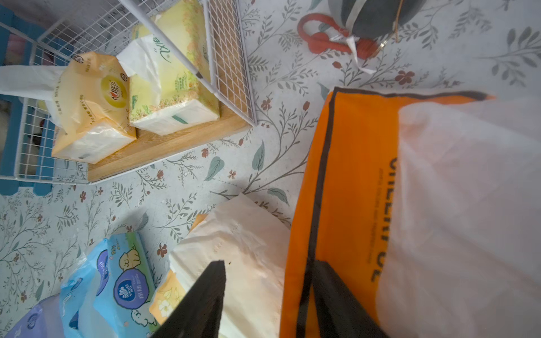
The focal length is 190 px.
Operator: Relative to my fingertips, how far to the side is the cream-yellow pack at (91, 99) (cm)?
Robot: Maybe 22.6 cm to the left.
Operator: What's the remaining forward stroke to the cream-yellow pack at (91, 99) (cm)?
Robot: Still 18.3 cm.
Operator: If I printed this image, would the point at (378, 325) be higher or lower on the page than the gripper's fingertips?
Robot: The point at (378, 325) is lower in the image.
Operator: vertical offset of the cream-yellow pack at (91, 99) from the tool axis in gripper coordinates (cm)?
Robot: Move the gripper 5.1 cm up.
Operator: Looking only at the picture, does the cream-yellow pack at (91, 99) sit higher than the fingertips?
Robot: Yes.
